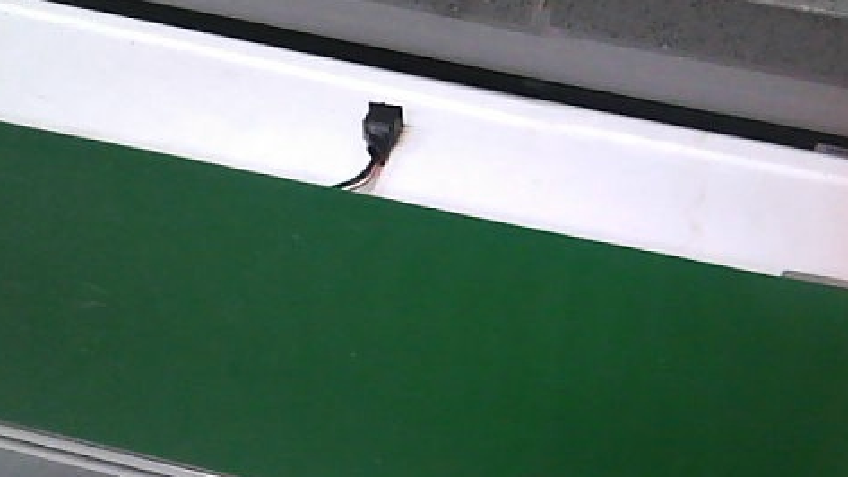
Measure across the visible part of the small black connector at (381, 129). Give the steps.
Real size ~ 3.2 cm
Endpoints: (371, 156), (390, 106)
Size in the image = sqrt((390 - 371)**2 + (156 - 106)**2) = 53 px
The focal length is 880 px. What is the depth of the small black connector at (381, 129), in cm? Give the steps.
Depth = focal length * real size / size in the image = 880 * 3.2 / 53 = 53.1 cm
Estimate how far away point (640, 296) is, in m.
0.359
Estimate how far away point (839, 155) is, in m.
0.517
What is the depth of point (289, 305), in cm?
35.3
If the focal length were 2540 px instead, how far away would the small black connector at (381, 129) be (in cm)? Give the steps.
Depth = focal length * real size / size in the image = 2540 * 3.2 / 53 = 153.4 cm
